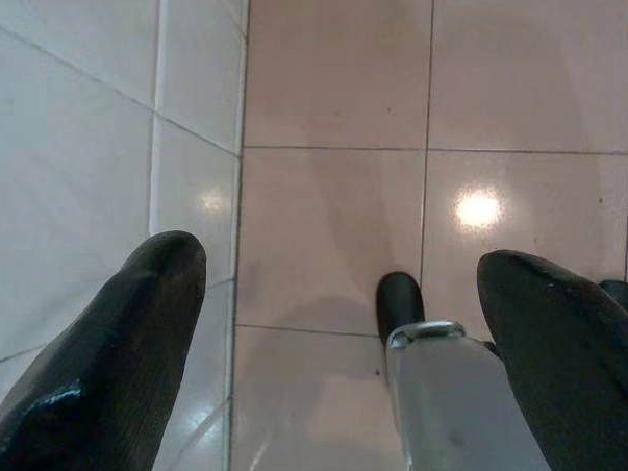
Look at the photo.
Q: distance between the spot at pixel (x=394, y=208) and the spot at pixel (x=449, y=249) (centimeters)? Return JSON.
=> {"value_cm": 10}
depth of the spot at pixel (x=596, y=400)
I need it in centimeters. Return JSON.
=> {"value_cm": 6}
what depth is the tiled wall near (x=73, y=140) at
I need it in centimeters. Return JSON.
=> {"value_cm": 31}
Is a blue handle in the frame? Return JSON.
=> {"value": false}
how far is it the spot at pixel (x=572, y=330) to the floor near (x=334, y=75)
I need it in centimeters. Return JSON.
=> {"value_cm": 64}
